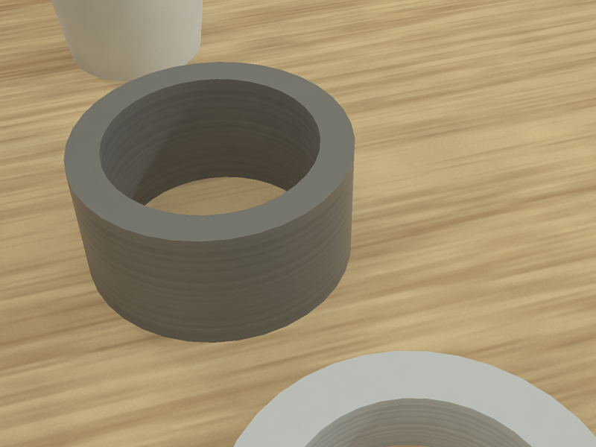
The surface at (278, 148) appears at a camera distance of 34.6 centimetres.
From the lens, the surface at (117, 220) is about 27.6 centimetres away.
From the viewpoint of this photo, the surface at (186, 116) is 34.2 centimetres away.
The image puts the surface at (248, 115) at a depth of 34.2 centimetres.
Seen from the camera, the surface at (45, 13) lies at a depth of 46.6 centimetres.
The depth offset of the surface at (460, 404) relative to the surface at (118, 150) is -7.2 centimetres.
